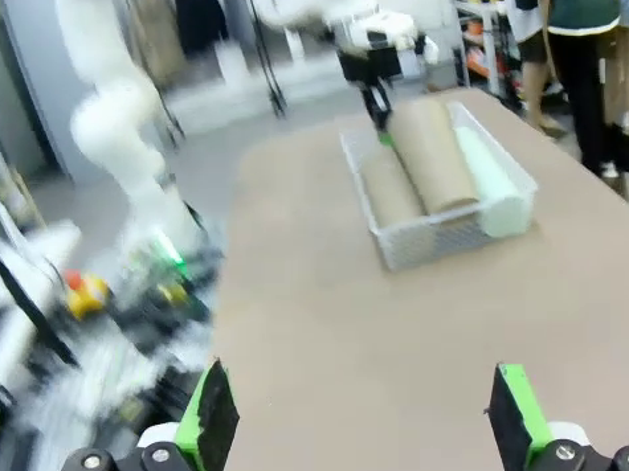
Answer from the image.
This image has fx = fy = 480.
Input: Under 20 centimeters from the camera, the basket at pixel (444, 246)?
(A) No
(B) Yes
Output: (A) No
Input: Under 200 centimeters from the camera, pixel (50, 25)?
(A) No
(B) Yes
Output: (A) No
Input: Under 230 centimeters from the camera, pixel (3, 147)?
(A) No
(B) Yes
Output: (A) No
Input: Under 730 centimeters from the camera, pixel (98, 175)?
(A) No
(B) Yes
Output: (B) Yes
